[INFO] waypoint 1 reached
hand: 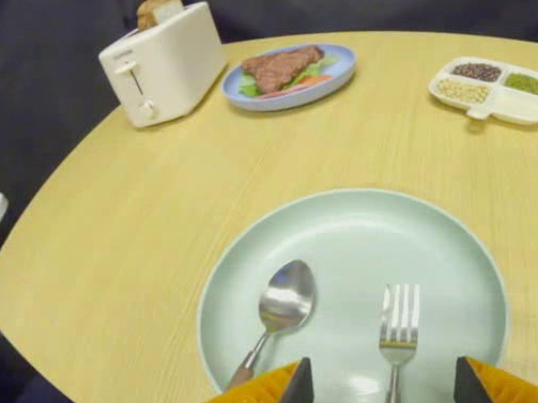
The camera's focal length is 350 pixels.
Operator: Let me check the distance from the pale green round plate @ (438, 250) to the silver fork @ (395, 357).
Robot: Roughly 3.7 inches in a straight line.
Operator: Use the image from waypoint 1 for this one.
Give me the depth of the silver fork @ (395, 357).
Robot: 7.3 inches, roughly.
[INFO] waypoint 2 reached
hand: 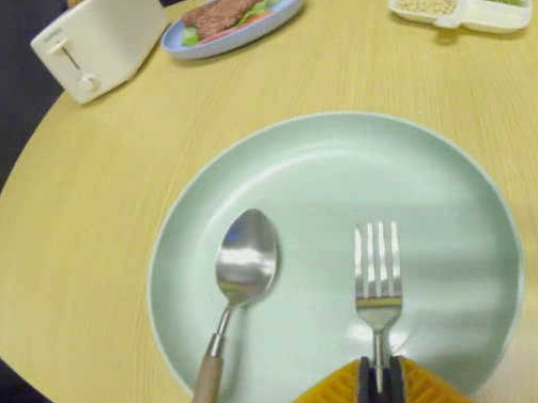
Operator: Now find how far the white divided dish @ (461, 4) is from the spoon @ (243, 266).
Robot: That's roughly 14.8 inches.
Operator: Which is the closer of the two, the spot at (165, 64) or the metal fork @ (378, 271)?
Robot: Going with the metal fork @ (378, 271).
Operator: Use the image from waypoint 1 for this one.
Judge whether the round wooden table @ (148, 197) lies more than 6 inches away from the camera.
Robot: yes
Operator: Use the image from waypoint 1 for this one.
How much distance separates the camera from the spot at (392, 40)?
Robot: The spot at (392, 40) sits about 23.0 inches away.
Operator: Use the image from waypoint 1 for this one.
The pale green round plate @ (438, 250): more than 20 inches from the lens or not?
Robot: no
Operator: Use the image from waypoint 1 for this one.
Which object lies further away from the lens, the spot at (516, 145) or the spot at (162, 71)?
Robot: I'd go with the spot at (162, 71).
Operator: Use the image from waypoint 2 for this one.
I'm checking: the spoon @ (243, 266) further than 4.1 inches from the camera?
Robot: yes
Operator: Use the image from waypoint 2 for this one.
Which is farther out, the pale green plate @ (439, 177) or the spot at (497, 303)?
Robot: It's the pale green plate @ (439, 177).
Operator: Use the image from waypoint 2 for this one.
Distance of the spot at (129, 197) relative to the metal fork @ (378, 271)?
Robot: I'd say 9.0 inches.
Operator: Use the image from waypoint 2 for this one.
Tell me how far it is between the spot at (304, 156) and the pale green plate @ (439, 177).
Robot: roughly 3.5 inches
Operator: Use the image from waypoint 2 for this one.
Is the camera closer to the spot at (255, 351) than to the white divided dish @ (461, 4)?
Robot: yes
